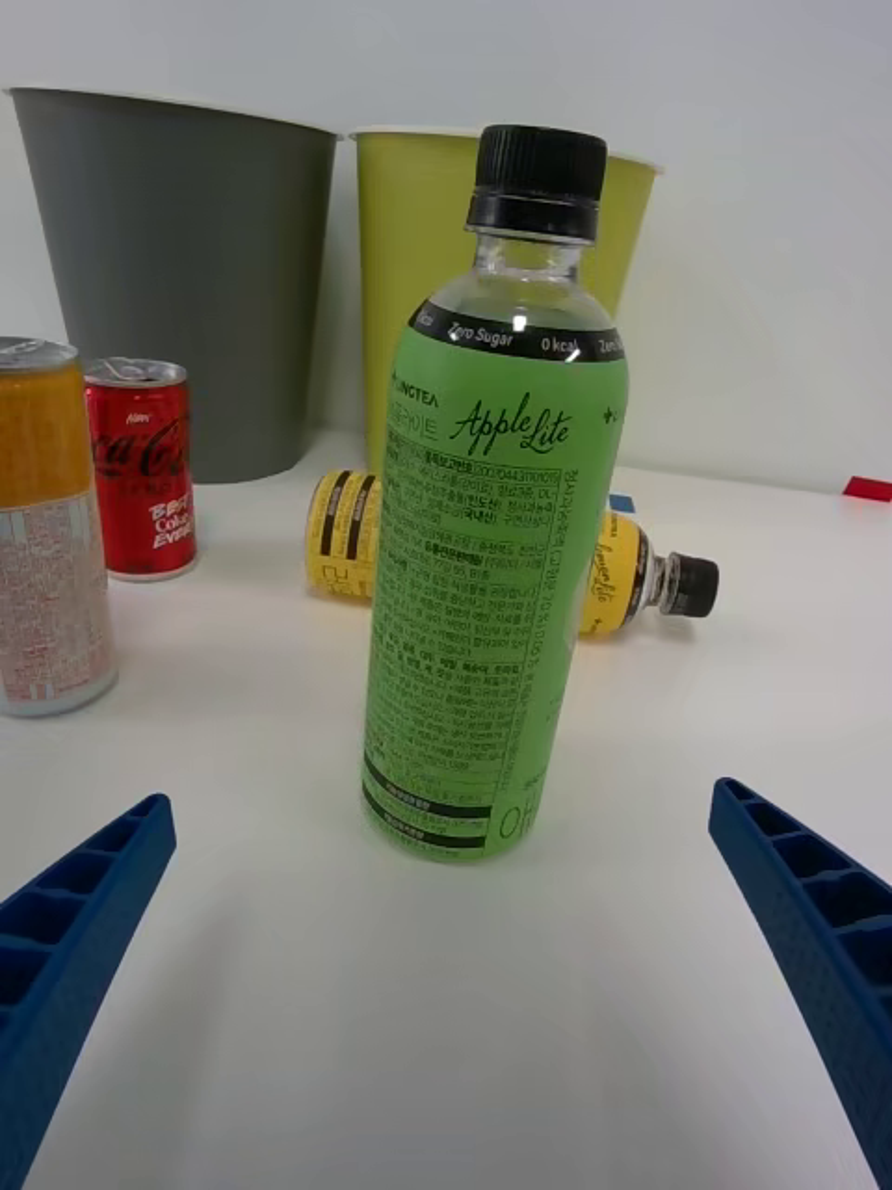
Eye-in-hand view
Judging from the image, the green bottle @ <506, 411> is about 0.202 metres long.
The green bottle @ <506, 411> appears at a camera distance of 0.166 metres.
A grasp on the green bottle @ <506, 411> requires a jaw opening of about 0.058 metres.
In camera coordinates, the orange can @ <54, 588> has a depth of 0.258 metres.
